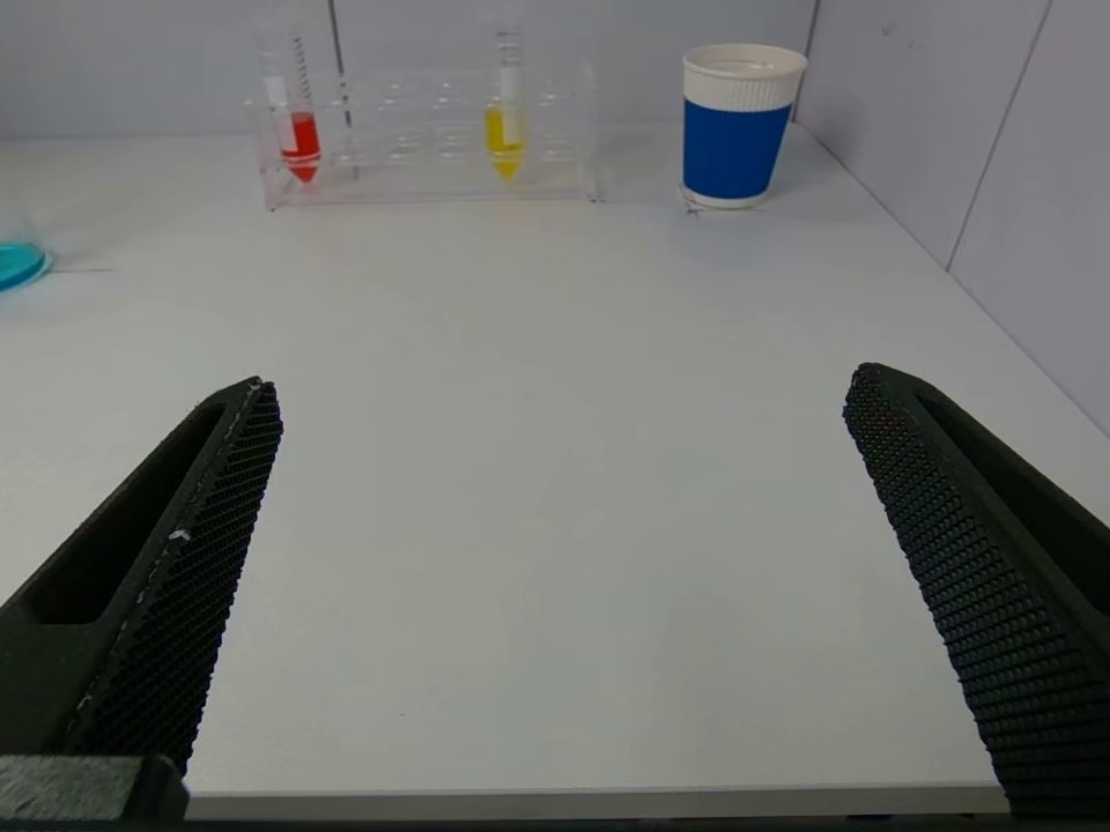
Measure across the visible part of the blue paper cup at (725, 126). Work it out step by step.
Actual span ≈ 6.3 cm
Edge pixels: (685, 126), (785, 126)
Span in pixels = 785 − 685 = 100 px
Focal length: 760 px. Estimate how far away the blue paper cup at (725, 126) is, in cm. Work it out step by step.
Distance from the camera = focal length × actual span ÷ span in pixels = 760 × 6.3 ÷ 100 = 47.9 cm
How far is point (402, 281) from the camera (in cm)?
44.5
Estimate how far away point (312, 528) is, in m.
0.290
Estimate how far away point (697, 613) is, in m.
0.255
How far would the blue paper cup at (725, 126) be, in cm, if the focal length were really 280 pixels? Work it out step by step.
Distance from the camera = focal length × actual span ÷ span in pixels = 280 × 6.3 ÷ 100 = 17.6 cm
